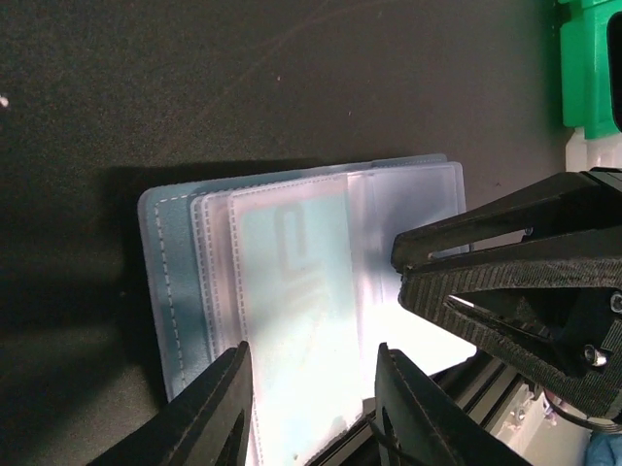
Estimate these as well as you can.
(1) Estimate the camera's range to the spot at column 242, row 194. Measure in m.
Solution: 0.104
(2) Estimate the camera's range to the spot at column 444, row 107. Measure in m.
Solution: 0.215
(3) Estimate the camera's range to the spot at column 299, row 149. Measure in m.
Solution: 0.138
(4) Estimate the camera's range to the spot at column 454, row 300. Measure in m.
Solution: 0.133
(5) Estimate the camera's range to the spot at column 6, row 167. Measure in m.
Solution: 0.079
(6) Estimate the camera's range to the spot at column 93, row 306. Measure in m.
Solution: 0.093
